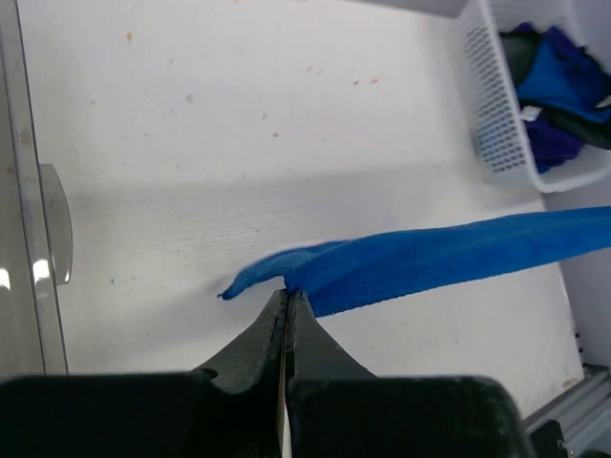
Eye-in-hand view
Prompt: For pixel (x=233, y=153) and pixel (x=484, y=425), how much farther from the camera is the first?
[1] 15.9in
[2] 11.0in
[3] 33.1in
[4] 22.9in
Response: 1

Prompt: Nearer to camera: pixel (x=72, y=328), or pixel (x=393, y=218)?
[1] pixel (x=393, y=218)
[2] pixel (x=72, y=328)
Response: 2

Prompt: Tell me if pixel (x=153, y=160) is beyond 33in from the camera.
[1] No
[2] Yes
Response: 1

